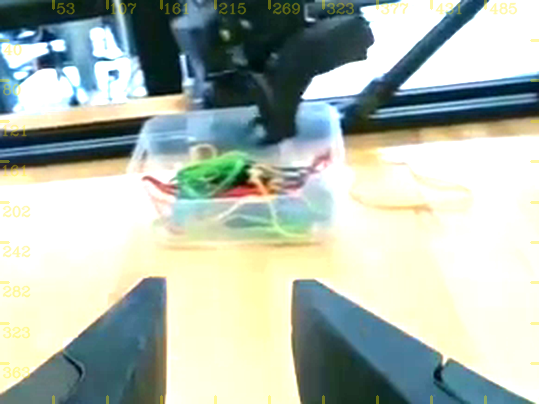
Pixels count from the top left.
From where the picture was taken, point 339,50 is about 19 inches away.
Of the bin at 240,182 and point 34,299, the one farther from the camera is the bin at 240,182.
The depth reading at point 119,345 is 3 inches.
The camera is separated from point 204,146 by 27 inches.
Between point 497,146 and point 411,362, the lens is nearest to point 411,362.
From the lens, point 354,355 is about 3 inches away.
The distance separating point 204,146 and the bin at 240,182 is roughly 4 inches.
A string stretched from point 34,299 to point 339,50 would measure 14 inches.
